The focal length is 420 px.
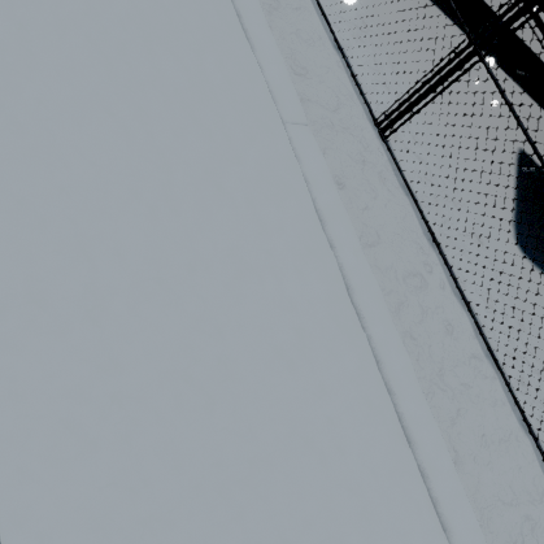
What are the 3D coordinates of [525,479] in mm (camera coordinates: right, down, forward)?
(2472, 2003, 4027)

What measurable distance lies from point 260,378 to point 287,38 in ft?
12.6

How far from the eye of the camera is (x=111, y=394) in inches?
94.9

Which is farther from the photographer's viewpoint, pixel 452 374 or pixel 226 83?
pixel 452 374

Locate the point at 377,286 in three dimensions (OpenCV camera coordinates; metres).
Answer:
(0.95, 0.12, 3.66)

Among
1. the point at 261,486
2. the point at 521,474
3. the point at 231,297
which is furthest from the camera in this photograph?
the point at 521,474

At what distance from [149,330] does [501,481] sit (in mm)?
3507

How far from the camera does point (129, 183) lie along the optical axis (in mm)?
2870

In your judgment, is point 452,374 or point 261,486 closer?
point 261,486

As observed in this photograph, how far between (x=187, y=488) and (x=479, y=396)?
303 centimetres

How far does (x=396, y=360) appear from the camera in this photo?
3.47 m

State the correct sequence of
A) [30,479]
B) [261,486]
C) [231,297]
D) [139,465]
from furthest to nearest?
1. [231,297]
2. [261,486]
3. [139,465]
4. [30,479]

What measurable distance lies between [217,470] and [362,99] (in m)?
4.34

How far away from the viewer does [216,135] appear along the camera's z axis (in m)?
3.39

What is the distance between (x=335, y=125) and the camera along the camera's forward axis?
14.7 ft

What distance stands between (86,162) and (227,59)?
1793 millimetres

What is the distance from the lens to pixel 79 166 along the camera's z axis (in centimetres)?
275

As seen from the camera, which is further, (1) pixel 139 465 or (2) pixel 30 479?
(1) pixel 139 465

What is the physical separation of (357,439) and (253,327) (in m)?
1.11

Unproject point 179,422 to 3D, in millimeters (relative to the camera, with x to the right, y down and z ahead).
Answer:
(-515, 849, 2534)

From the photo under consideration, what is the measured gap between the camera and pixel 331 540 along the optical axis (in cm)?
274

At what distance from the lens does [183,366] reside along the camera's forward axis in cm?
265

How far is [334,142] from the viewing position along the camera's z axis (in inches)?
171
